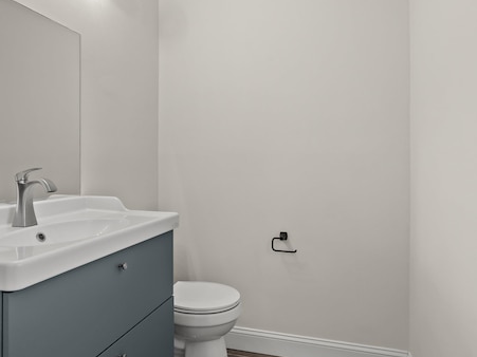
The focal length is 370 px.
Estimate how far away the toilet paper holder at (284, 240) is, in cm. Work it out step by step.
Endpoints: (271, 249), (297, 249)
True size ≈ 15.3 cm
Size in pixels = 297 - 271 = 26 px
Depth = focal length · true size / size in pixels = 370 · 15.3 / 26 = 217.7 cm
